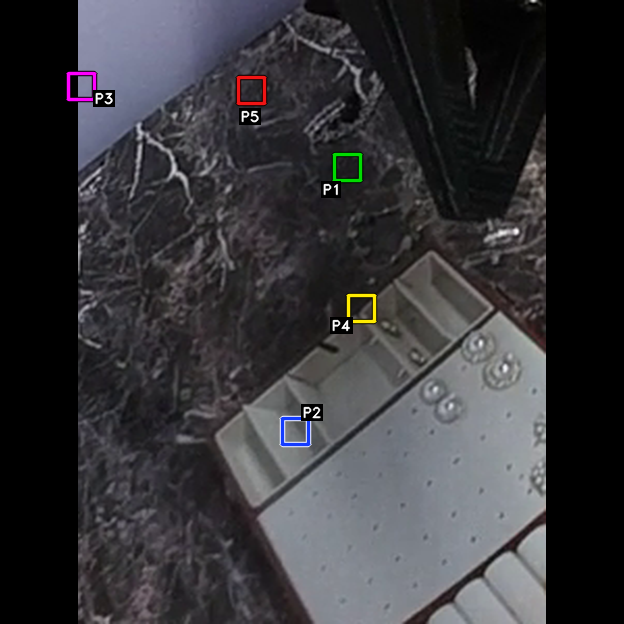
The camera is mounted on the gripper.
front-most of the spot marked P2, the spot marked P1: the spot marked P2
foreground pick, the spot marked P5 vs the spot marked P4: the spot marked P4
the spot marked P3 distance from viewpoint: 27.6 inches
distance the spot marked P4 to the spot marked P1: 5.6 inches
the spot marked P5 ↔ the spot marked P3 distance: 8.9 inches
